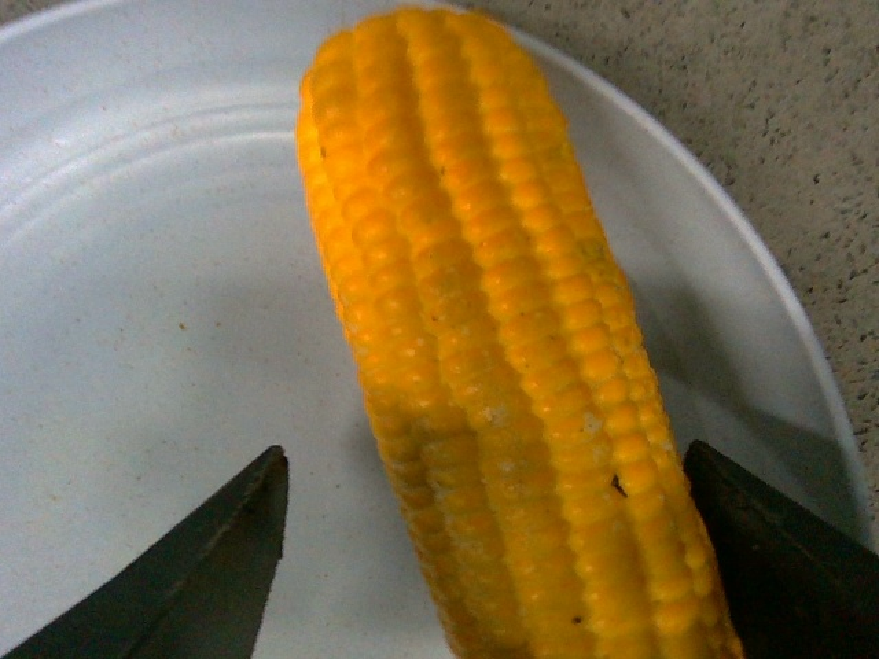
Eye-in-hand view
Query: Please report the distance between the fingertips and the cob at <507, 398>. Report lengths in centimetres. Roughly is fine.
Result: about 3 cm
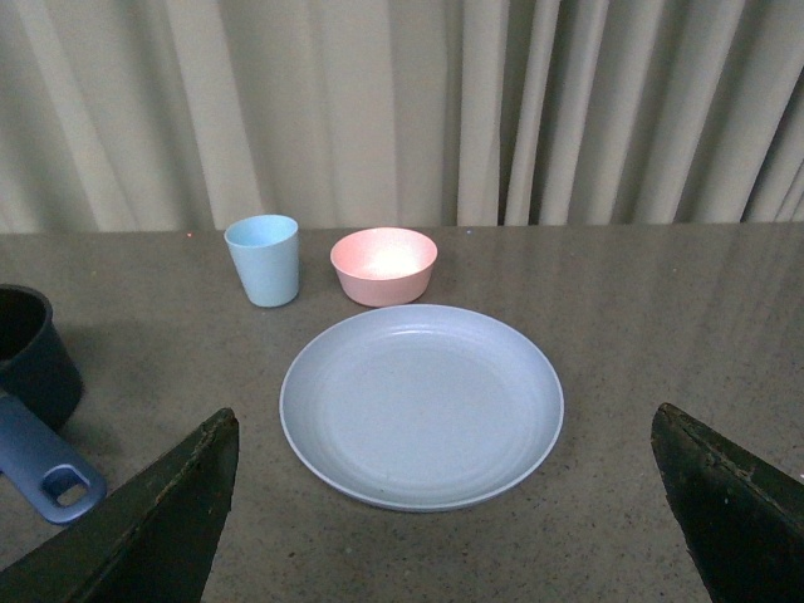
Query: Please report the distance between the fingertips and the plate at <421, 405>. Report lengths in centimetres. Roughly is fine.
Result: about 32 cm
